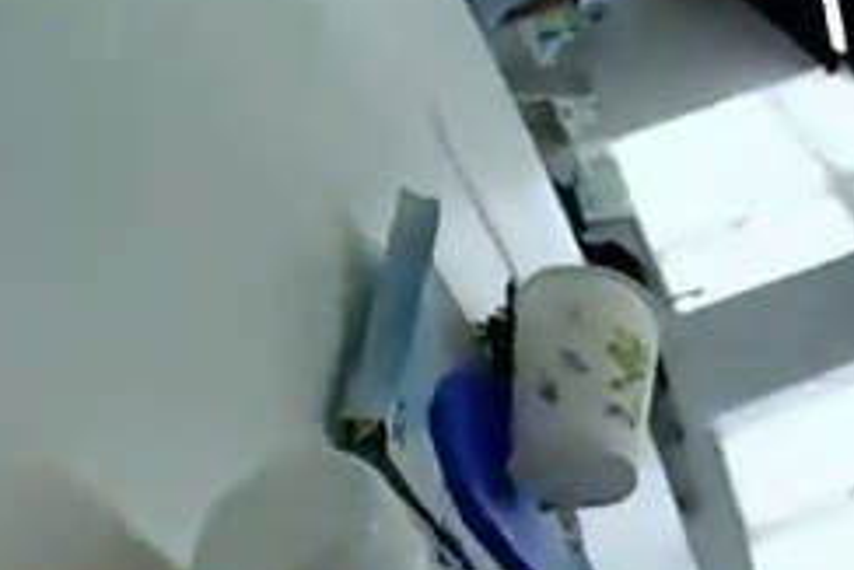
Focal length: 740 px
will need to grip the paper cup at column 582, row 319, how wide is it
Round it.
~0.05 meters
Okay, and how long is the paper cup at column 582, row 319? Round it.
~0.10 meters
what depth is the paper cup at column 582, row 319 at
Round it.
~0.29 meters
